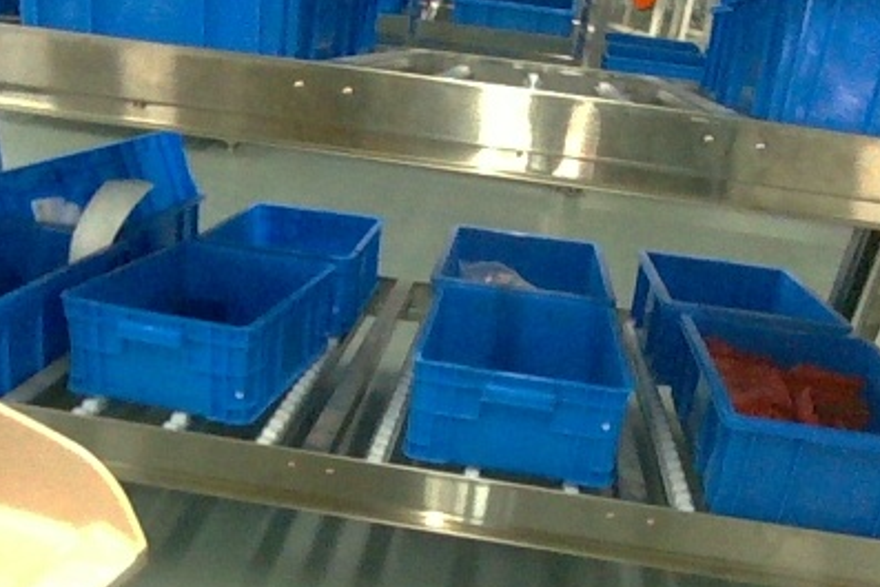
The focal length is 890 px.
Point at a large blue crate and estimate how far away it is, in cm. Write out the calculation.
Pixel: (524, 390)
Endpoints: (416, 367), (628, 399)
Size in pixels = √((628 - 416)² + (399 - 367)²) = 214 px
True size ≈ 30.8 cm
Distance from the camera = focal length × true size / size in pixels = 890 × 30.8 / 214 = 128.1 cm
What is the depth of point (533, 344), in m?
1.691
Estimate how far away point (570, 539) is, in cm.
131.1
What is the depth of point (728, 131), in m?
1.012
